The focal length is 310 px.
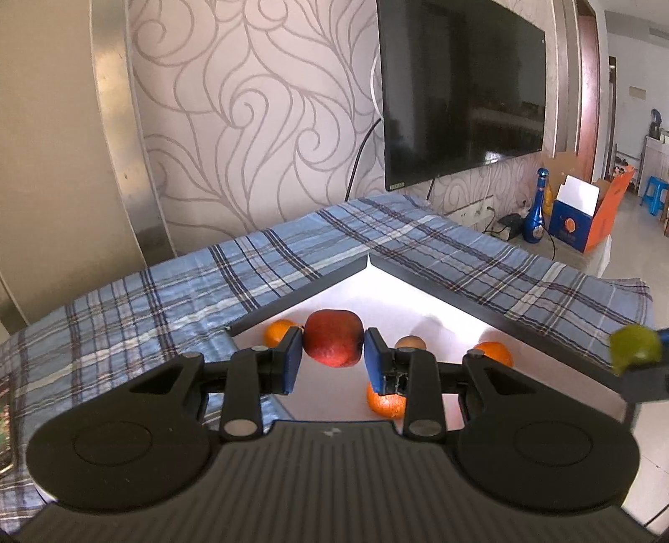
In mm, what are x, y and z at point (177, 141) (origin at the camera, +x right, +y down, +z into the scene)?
(-275, -212, 472)

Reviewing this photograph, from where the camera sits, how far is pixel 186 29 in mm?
382

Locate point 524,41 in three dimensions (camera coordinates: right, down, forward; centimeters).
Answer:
(68.4, -79.2, 74.7)

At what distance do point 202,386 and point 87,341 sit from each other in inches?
13.75

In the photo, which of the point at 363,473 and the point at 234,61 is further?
the point at 234,61

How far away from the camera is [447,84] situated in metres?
0.640

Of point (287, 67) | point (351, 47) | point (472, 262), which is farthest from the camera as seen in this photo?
point (351, 47)

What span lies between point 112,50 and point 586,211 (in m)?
1.560

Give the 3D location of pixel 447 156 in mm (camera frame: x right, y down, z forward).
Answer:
(295, -276, 745)

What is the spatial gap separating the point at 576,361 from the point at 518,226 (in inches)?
46.99

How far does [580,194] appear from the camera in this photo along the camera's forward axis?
993 mm

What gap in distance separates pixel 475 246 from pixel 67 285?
67.3 cm

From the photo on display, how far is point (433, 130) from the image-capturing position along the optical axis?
0.680 meters

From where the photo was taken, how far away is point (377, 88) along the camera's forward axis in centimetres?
64.4

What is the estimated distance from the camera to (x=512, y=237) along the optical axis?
1176mm

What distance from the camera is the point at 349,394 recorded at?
0.775 feet

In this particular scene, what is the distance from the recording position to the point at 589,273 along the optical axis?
1.021 metres

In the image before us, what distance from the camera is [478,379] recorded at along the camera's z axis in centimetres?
7.7

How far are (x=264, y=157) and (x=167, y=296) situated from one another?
0.338m

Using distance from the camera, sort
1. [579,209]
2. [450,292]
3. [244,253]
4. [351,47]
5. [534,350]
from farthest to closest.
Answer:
[579,209], [351,47], [244,253], [450,292], [534,350]

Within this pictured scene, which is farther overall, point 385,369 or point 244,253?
point 244,253

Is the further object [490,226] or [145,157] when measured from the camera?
[490,226]

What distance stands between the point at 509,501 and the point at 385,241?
0.426m
